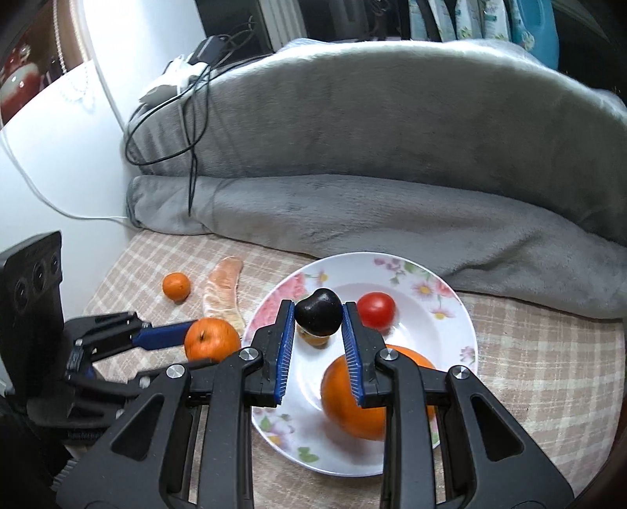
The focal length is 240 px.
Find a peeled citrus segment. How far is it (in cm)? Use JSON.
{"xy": [220, 290], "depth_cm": 23.9}
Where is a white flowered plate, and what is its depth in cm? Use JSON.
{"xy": [432, 324], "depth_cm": 16.5}
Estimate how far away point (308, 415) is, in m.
0.146
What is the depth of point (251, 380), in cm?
6.8
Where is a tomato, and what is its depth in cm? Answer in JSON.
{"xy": [375, 308], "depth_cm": 17.4}
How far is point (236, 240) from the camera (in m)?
0.312
